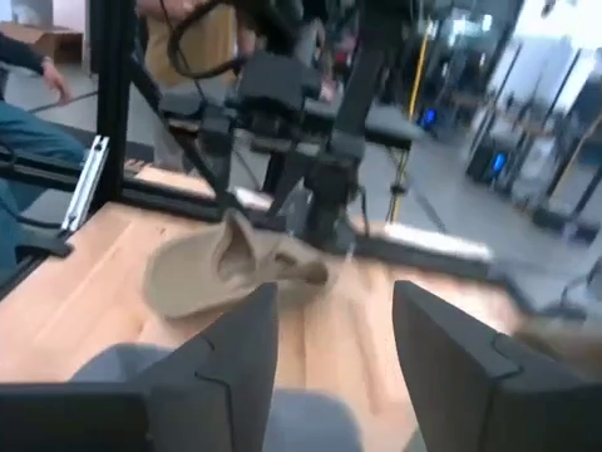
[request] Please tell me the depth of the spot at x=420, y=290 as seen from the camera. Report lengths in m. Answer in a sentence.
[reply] From the look of it, the spot at x=420, y=290 is 0.097 m from the camera.
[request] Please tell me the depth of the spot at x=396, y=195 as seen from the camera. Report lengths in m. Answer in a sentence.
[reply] From the look of it, the spot at x=396, y=195 is 1.375 m from the camera.
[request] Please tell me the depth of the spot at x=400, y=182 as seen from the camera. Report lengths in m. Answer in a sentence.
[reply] From the look of it, the spot at x=400, y=182 is 1.376 m from the camera.
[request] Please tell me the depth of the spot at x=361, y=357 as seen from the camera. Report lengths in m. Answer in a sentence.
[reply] From the look of it, the spot at x=361, y=357 is 0.495 m from the camera.
